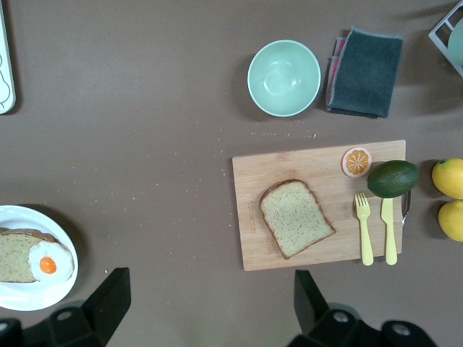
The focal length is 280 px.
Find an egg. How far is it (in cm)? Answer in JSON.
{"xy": [51, 260], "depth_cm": 53.1}
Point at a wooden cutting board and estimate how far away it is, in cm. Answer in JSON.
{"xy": [317, 166], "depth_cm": 52.9}
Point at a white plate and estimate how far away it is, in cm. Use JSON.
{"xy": [19, 296], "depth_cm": 56.2}
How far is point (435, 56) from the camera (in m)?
0.499
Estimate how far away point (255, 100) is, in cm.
47.1
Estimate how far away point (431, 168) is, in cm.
54.4
